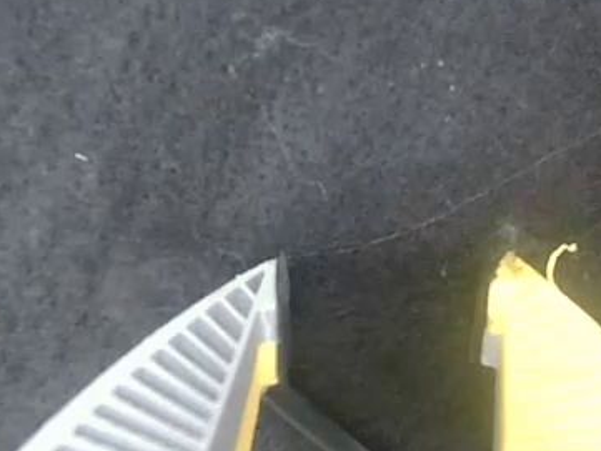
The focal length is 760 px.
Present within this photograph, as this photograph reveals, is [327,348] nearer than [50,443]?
No

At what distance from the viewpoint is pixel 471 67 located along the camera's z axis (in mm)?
106

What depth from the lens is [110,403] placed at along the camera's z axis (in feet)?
0.31

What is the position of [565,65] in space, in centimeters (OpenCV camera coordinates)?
(3.8, -2.3, 10.6)

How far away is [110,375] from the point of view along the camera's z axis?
0.323 ft

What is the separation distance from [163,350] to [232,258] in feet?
0.06

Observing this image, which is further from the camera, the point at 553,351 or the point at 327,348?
the point at 327,348

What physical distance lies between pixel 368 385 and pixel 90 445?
0.155 ft

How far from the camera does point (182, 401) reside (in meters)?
0.10

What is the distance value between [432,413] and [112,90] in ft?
0.23

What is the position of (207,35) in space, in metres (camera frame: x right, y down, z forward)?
(-0.013, -0.026, 0.104)

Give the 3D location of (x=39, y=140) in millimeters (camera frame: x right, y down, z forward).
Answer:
(-36, -12, 108)

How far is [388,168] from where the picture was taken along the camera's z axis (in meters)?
0.11

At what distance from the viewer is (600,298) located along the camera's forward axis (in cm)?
11.7

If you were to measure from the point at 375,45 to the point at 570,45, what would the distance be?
0.03 m

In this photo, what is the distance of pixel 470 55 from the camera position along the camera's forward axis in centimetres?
10.5

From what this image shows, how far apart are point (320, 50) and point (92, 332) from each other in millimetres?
54

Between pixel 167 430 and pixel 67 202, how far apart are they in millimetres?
38

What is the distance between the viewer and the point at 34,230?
0.11 m

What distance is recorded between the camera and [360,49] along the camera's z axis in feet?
0.34
